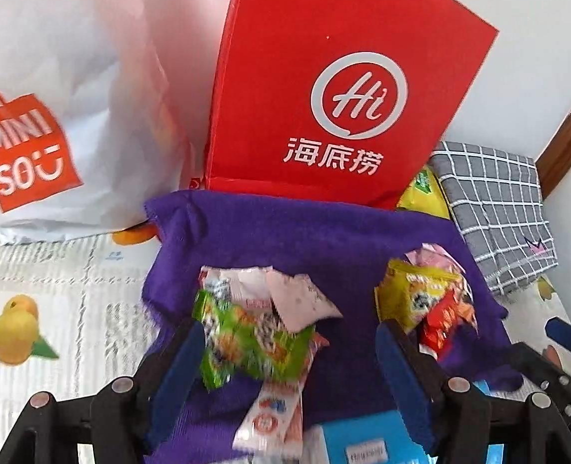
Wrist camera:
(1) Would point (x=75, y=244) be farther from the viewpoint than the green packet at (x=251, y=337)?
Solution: Yes.
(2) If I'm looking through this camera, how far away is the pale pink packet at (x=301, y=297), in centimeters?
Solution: Approximately 22.2 centimeters.
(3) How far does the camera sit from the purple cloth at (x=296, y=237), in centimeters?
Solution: It's about 31.1 centimeters away.
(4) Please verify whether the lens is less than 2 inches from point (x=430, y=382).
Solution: No.
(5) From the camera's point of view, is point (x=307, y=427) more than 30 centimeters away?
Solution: No.
